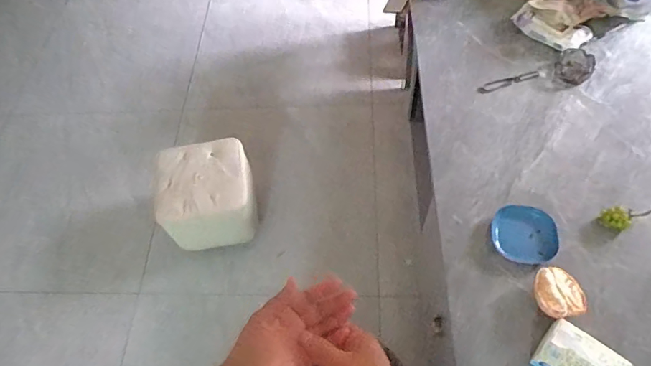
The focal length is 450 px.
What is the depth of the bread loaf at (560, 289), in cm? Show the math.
Edge pixels: (533, 295), (585, 295)
Actual span ≈ 10.1 cm
Apparent span = 585 - 533 = 52 px
Depth = focal length · actual span / apparent span = 450 · 10.1 / 52 = 87.4 cm
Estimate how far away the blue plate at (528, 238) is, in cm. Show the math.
Edge pixels: (489, 235), (558, 235)
Actual span ≈ 14.6 cm
Apparent span = 558 - 489 = 69 px
Depth = focal length · actual span / apparent span = 450 · 14.6 / 69 = 95.2 cm
